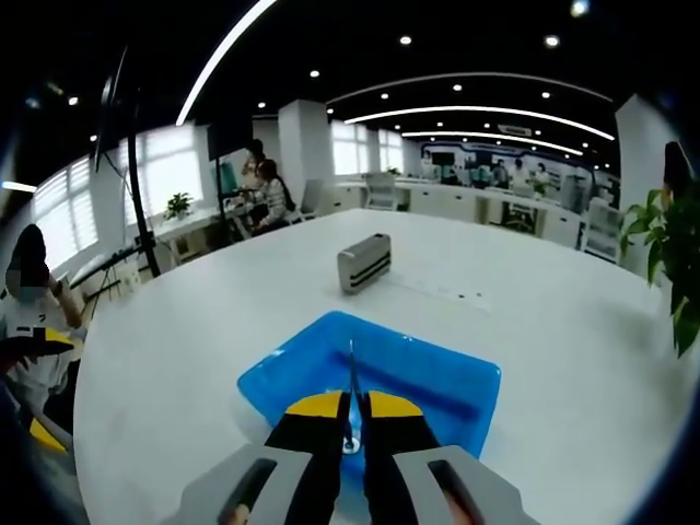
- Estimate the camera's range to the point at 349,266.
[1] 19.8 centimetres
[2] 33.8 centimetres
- 2
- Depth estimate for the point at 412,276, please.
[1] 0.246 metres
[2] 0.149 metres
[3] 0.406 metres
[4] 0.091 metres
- 3
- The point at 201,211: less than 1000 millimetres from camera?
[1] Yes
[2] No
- 2
